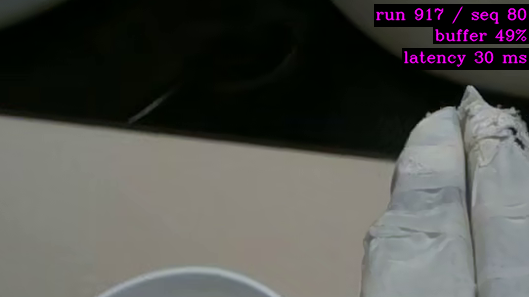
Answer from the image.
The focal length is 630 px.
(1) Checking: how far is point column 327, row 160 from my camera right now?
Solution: roughly 33.0 centimetres
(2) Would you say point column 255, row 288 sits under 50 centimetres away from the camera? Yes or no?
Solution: yes
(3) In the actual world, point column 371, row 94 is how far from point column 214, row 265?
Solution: roughly 12.3 centimetres
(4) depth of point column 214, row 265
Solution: roughly 31.3 centimetres
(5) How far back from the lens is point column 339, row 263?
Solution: roughly 29.9 centimetres
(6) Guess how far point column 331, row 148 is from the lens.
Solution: roughly 33.4 centimetres
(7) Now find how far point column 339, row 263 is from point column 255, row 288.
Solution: roughly 7.1 centimetres
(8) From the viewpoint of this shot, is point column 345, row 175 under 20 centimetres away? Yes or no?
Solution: no
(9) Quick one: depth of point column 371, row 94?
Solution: roughly 34.7 centimetres
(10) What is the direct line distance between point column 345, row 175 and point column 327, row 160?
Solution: roughly 1.3 centimetres
